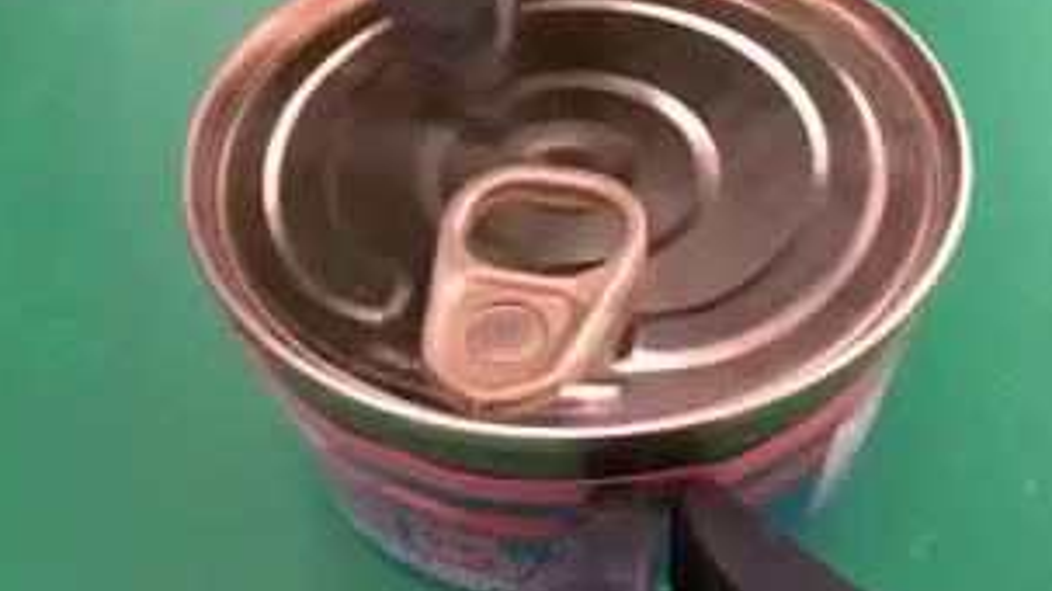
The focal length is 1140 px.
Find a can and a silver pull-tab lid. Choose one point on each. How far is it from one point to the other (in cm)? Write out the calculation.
Can: pixel (571, 283), depth ~ 11.4 cm
Silver pull-tab lid: pixel (519, 325), depth ~ 11.2 cm
Gap across the image ~ 0.7 cm
Depth gap = 11.4 - 11.2 = 0.2 cm
Distance = sqrt(gap across the image**2 + depth gap**2) = sqrt(0.7**2 + 0.2**2) = 0.7 cm
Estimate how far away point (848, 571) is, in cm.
13.9
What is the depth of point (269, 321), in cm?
11.1
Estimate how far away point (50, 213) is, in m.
0.182
